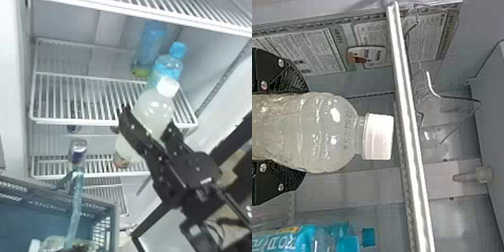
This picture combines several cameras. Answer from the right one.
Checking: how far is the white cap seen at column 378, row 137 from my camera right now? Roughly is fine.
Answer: around 6 inches
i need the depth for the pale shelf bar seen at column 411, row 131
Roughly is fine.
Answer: around 9 inches
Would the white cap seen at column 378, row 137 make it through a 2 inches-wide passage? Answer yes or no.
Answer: yes
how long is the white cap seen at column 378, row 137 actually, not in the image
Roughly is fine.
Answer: around 1 inch
